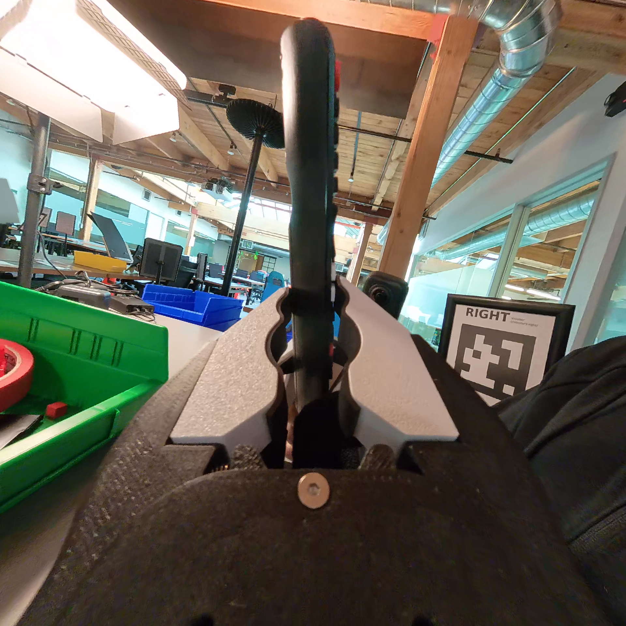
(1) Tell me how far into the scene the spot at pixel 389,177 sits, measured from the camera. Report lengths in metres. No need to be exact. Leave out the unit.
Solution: 4.4
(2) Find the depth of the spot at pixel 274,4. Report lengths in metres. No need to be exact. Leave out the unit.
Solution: 1.8
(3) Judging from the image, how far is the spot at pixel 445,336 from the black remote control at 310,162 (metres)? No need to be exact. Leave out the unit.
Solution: 0.7
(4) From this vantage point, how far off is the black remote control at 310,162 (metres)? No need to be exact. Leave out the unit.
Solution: 0.1
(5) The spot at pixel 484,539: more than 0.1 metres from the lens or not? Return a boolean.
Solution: false
